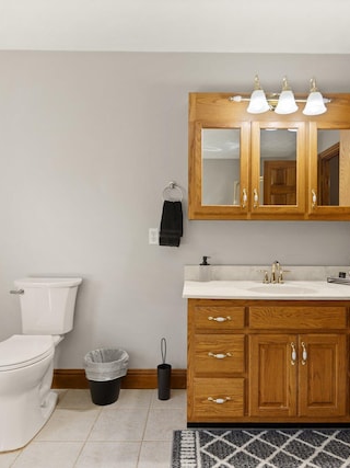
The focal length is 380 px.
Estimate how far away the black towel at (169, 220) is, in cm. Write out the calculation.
Edge pixels: (173, 200), (170, 246)
True span ~ 32.1 cm
Apparent span = sqrt((173 - 170)**2 + (246 - 200)**2) = 46 px
Depth = focal length * true span / apparent span = 380 * 32.1 / 46 = 265.2 cm
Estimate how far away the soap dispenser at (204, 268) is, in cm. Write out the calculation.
Edge pixels: (205, 255), (205, 281)
True span ~ 18.2 cm
Apparent span = 281 - 255 = 26 px
Depth = focal length * true span / apparent span = 380 * 18.2 / 26 = 266.0 cm
